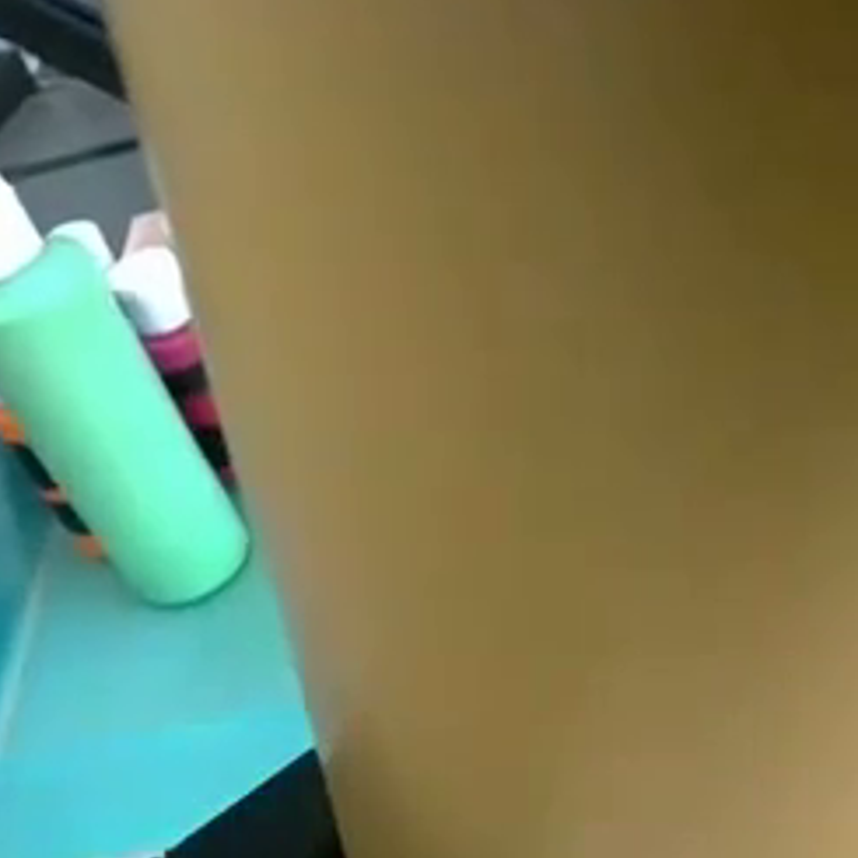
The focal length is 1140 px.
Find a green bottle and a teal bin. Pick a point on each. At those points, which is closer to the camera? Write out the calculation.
Green bottle: at (26, 306), depth ≈ 34.4 cm
Teal bin: at (57, 719), depth ≈ 41.2 cm
Depths: 34.4 < 41.2
Answer: green bottle
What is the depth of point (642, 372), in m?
0.04
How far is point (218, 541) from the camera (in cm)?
43.0
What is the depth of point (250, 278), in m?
0.05
